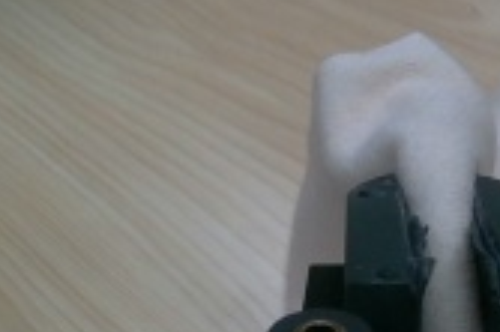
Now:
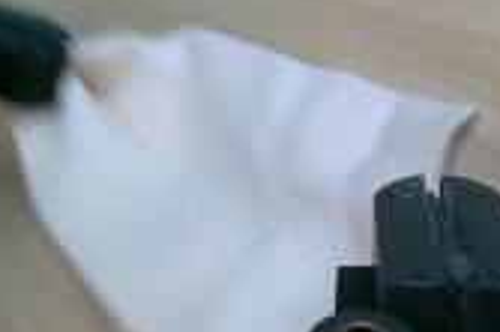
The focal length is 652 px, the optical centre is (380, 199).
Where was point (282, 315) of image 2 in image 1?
out of view
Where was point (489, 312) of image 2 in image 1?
on the gripper
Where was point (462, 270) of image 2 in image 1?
on the gripper
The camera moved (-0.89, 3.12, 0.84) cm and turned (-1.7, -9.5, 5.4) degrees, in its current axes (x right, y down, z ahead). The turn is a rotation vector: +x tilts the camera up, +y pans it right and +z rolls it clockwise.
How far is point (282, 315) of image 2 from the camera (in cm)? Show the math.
Match in image 1: out of view, so can't triangulate
Depth ≈ 18.2 cm
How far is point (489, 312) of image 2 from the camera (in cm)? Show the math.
Match in image 1: it moves with the camera, so can't triangulate
Depth ≈ 7.8 cm
